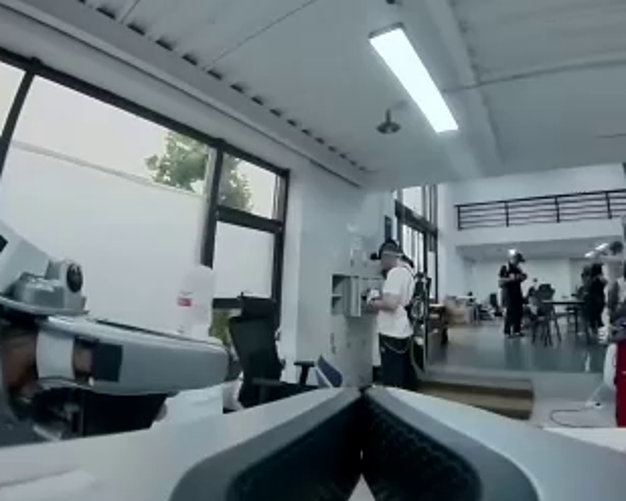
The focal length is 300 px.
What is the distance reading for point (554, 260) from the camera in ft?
14.436

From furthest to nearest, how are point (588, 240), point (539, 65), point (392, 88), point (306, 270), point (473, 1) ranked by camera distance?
1. point (588, 240)
2. point (306, 270)
3. point (392, 88)
4. point (539, 65)
5. point (473, 1)

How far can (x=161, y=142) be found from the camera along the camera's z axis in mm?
2569

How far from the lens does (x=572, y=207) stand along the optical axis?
3.890 meters

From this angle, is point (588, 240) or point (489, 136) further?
point (588, 240)

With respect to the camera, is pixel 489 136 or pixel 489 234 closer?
pixel 489 136

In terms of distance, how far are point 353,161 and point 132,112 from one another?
255.6 cm

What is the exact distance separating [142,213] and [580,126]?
4.156 metres

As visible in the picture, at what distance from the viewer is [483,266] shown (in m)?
4.859

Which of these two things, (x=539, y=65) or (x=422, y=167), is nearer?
(x=539, y=65)

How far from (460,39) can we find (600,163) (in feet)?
8.105

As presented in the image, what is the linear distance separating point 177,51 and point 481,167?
3.351 meters

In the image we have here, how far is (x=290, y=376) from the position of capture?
3182mm

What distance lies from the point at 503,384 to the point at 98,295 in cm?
368.1

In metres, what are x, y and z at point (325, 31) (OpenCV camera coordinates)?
(0.036, -1.435, 1.781)

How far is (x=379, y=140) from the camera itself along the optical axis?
3.267 metres

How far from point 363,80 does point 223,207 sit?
1711 mm

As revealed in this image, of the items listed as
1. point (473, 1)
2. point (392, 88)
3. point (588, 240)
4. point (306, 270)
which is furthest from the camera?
point (588, 240)

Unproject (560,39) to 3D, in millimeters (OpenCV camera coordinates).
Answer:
(1571, -1417, 1382)

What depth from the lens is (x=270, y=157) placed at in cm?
325.1

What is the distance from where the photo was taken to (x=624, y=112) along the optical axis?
1.833 meters

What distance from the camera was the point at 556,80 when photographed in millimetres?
1758

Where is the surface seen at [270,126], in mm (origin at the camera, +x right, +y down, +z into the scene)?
(-432, -1189, 2893)
